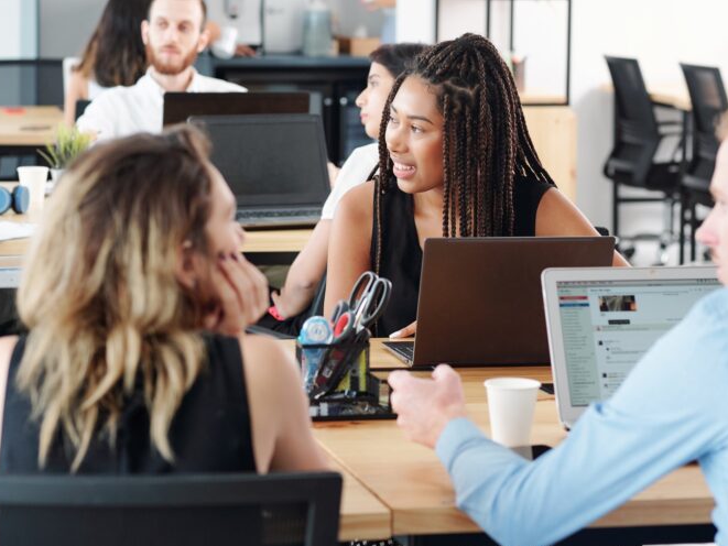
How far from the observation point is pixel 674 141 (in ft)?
26.2

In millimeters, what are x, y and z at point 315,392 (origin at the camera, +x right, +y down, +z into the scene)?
(-67, 166, 2111)

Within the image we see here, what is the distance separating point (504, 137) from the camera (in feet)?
9.22

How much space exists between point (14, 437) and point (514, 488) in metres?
0.52

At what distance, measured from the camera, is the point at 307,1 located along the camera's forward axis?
28.2 feet

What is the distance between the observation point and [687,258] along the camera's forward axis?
7220 millimetres

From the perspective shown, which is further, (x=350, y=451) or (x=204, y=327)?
(x=350, y=451)

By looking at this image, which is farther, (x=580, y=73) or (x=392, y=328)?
(x=580, y=73)

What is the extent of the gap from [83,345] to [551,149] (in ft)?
18.4

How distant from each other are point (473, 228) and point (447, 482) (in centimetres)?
103

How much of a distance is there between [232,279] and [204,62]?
613 centimetres

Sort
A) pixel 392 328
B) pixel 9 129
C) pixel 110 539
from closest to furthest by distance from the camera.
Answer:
pixel 110 539
pixel 392 328
pixel 9 129

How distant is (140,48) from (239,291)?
4.04 metres

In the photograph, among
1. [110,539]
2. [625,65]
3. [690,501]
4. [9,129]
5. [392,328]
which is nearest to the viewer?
[110,539]

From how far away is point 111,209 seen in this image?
1371 millimetres

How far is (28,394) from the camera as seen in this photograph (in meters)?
1.42

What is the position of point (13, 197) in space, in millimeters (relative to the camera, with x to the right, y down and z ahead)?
(-884, -191, 3819)

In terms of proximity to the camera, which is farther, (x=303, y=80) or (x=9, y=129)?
(x=303, y=80)

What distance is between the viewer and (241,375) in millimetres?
1439

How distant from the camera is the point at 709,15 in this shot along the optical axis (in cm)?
781

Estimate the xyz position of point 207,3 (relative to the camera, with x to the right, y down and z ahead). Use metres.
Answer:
(-0.86, -1.49, 8.40)

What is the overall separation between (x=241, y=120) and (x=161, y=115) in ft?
3.18

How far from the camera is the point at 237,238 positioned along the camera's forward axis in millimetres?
1513
